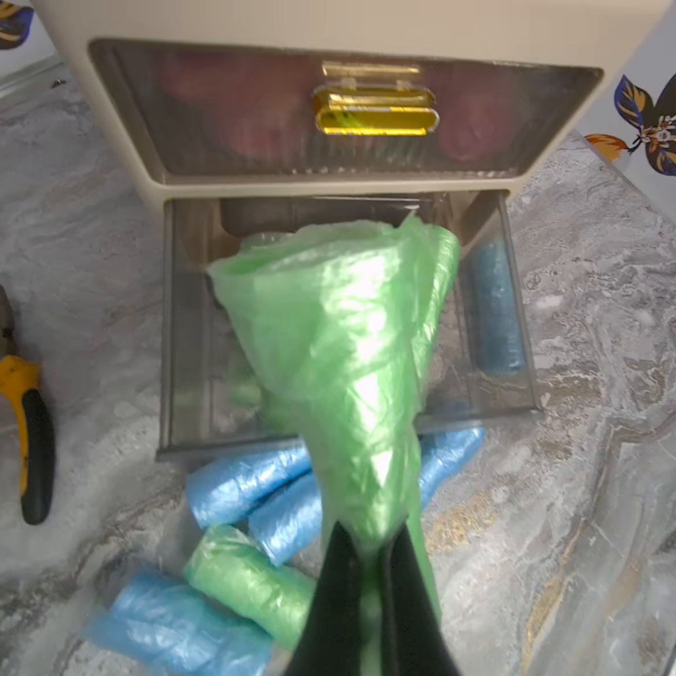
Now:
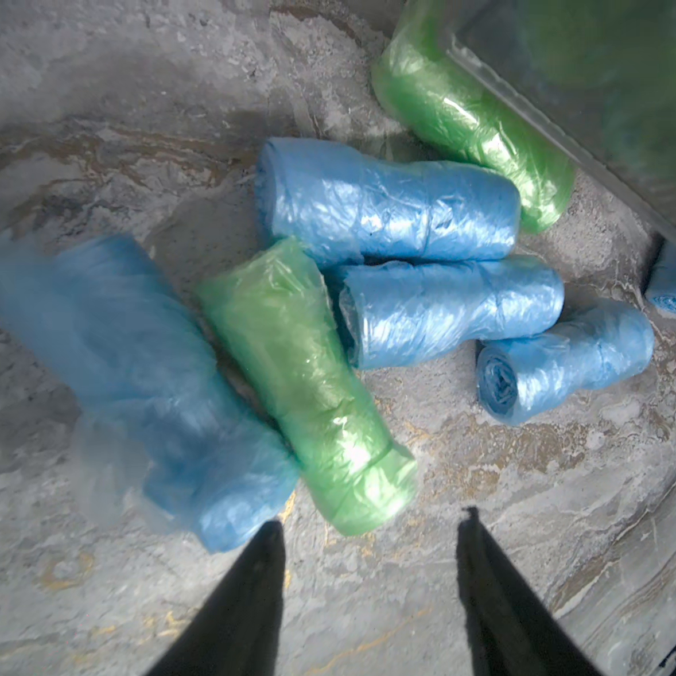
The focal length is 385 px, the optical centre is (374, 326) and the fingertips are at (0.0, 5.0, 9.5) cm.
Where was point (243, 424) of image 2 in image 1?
[225, 634]
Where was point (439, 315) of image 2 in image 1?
[305, 512]
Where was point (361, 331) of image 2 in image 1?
[265, 549]
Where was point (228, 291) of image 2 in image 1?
[190, 571]
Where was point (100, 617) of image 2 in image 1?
out of view
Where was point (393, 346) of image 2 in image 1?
[288, 544]
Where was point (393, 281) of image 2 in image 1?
[273, 508]
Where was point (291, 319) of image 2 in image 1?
[223, 568]
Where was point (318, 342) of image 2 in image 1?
[245, 568]
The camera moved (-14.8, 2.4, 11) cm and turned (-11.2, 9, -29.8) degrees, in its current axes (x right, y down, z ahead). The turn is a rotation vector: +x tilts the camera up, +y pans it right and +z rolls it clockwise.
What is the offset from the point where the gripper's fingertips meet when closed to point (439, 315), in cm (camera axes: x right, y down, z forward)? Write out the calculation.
Match in image 1: (305, 512)
Lens distortion: small
With the camera's turn undone = (305, 512) rotated by (11.2, -9, 29.8) degrees = (183, 365)
Disparity in x = 183 − 439 = -256 px
Pixels from centre = 183 − 374 = -191 px
Depth = (focal length × move right − pixels from centre × move ahead) / disparity = (385 × (-14.8) − (-191) × 11) / (-256) = (-5698 − (-2101)) / (-256) = -3597 / (-256) = 14.1 cm
Right of the camera = (x − centre x) × depth / focal length = (439 − 374) × 14.1 / 385 = 2.4 cm
Down from the camera = (y − centre y) × depth / focal length = (315 − 326) × 14.1 / 385 = -0.4 cm
Offset = (right, down, depth) − fingertips = (2.4, -0.4, 14.1) − (0.0, 5.0, 9.5) = (2.4, -5.4, 4.6) cm
Between the fingers? no
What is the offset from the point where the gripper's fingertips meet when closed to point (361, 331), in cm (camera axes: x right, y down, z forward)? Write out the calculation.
Match in image 1: (265, 549)
Lens distortion: small
With the camera's turn undone = (265, 549) rotated by (11.2, -9, 29.8) degrees = (129, 377)
Disparity in x = 129 − 361 = -232 px
Pixels from centre = 129 − 374 = -245 px
Depth = (focal length × move right − pixels from centre × move ahead) / disparity = (385 × (-14.8) − (-245) × 11) / (-232) = (-5698 − (-2695)) / (-232) = -3003 / (-232) = 12.9 cm
Right of the camera = (x − centre x) × depth / focal length = (361 − 374) × 12.9 / 385 = -0.4 cm
Down from the camera = (y − centre y) × depth / focal length = (331 − 326) × 12.9 / 385 = 0.2 cm
Offset = (right, down, depth) − fingertips = (-0.4, 0.2, 12.9) − (0.0, 5.0, 9.5) = (-0.4, -4.8, 3.4) cm
Between the fingers? no
